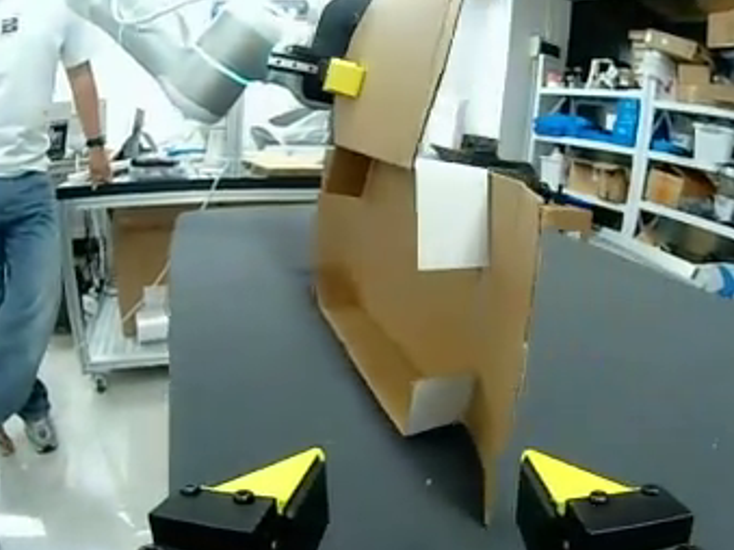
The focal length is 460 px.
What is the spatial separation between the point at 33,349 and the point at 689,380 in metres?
1.405

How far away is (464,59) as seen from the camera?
11.757 ft

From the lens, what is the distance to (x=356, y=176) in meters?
0.384

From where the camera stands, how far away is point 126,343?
157.4 cm

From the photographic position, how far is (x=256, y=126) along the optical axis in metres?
3.109

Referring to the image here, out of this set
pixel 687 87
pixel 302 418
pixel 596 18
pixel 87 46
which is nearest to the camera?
pixel 302 418

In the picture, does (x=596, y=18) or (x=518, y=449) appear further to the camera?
(x=596, y=18)

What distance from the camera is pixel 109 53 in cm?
252.5

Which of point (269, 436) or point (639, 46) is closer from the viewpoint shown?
point (269, 436)

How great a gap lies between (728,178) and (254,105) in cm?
327.6

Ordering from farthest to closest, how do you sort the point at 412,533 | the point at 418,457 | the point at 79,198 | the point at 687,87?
1. the point at 687,87
2. the point at 79,198
3. the point at 418,457
4. the point at 412,533

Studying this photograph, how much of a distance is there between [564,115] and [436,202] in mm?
3798

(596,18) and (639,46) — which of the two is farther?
(596,18)

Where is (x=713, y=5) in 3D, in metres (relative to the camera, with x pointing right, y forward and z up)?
(2.061, 1.818, 1.697)

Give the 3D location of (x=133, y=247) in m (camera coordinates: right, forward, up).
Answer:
(-0.851, 1.498, 0.099)

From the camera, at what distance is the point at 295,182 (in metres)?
1.525

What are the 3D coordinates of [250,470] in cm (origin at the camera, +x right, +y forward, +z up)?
(-5.9, 20.5, -9.5)

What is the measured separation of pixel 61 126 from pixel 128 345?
188.6cm

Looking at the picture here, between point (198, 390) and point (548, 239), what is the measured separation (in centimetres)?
70.2

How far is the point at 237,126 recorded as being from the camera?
1.412m

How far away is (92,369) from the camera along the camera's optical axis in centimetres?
142.8

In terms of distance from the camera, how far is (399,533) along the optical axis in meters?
0.174

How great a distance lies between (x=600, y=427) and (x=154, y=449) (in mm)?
1317
